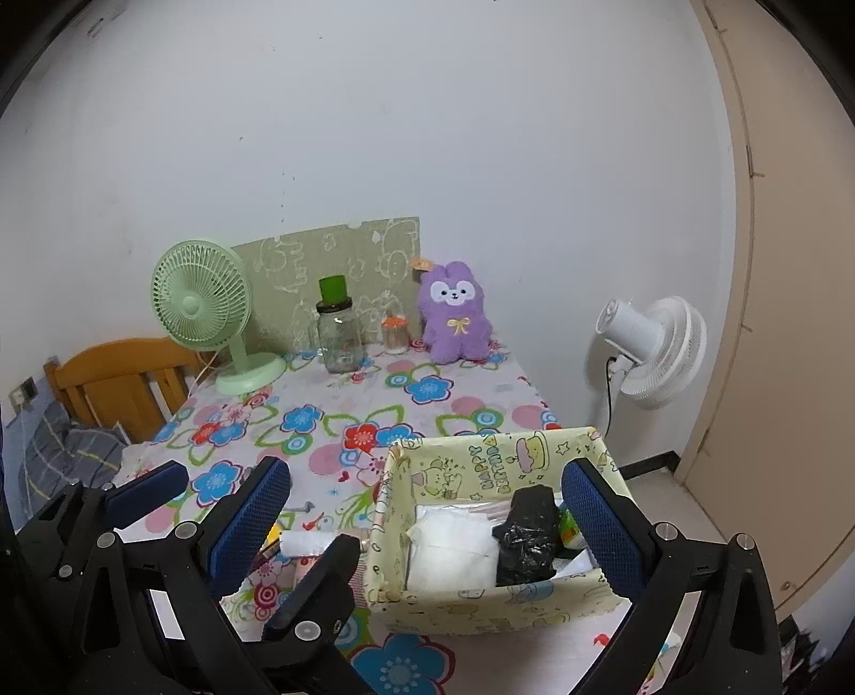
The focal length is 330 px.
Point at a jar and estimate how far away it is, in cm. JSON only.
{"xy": [337, 334], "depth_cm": 62.1}
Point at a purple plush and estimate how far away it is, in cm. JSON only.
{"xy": [455, 313], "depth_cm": 64.1}
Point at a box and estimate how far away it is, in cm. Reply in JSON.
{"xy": [481, 604], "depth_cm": 16.3}
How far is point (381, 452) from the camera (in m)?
0.434
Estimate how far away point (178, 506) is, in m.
0.332
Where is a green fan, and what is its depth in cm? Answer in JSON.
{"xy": [206, 308], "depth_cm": 48.1}
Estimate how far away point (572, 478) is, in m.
0.102
